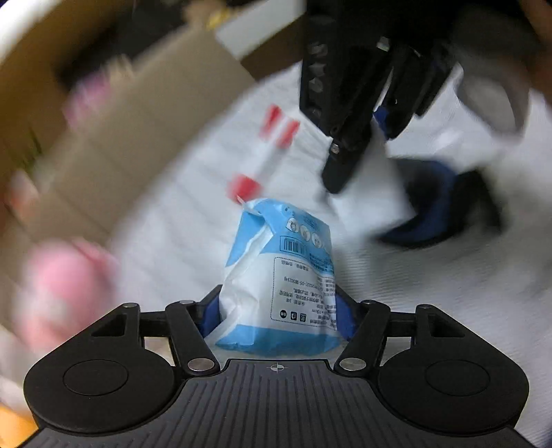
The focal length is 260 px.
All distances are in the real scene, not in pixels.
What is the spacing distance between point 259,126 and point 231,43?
1.936 feet

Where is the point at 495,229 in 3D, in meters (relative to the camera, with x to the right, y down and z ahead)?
(0.158, 0.001, 0.137)

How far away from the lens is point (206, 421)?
4.2cm

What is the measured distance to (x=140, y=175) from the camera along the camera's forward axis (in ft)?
2.234

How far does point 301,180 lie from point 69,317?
1.550ft

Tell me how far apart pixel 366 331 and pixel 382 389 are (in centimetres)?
2.7

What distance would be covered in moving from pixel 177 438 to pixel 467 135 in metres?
0.301

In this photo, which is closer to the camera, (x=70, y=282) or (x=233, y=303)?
(x=233, y=303)

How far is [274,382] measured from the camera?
2.21 inches

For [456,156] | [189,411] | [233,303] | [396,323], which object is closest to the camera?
[189,411]

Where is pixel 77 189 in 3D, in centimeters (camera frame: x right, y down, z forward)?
(-58.1, -11.6, 58.2)

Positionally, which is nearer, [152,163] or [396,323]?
[396,323]

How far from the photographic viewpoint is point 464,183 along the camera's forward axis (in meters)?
0.168

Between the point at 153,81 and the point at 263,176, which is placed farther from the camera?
the point at 153,81

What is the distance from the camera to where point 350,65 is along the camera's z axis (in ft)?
0.260

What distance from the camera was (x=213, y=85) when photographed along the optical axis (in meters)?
0.725

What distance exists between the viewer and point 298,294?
0.374ft

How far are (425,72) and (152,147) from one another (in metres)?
0.755

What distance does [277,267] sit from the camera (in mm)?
115

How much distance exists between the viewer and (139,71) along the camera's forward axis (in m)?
0.584

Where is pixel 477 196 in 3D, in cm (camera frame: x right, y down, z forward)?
(15.6, -2.5, 15.5)

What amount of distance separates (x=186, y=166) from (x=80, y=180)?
35.0 cm

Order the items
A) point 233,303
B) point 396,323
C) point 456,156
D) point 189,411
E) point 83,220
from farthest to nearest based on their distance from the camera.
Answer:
point 83,220 > point 456,156 > point 233,303 > point 396,323 > point 189,411
